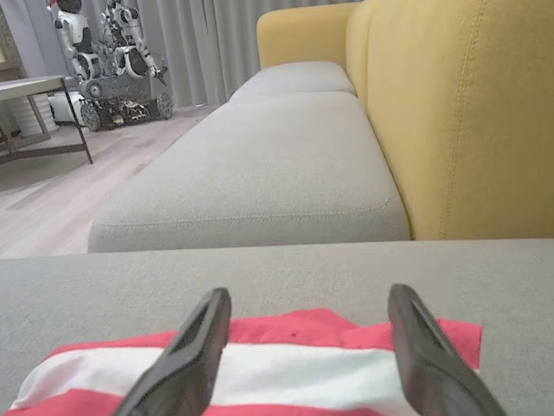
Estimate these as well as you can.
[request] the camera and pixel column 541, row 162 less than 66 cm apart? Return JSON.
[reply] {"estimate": true}
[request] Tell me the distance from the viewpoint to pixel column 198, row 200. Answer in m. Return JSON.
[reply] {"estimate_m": 0.695}
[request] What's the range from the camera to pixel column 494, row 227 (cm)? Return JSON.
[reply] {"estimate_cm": 54.5}
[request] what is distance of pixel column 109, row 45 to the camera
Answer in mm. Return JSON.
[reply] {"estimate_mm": 3423}
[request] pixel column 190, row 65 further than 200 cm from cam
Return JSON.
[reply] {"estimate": true}
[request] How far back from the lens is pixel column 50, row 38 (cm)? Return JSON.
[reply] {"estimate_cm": 376.8}
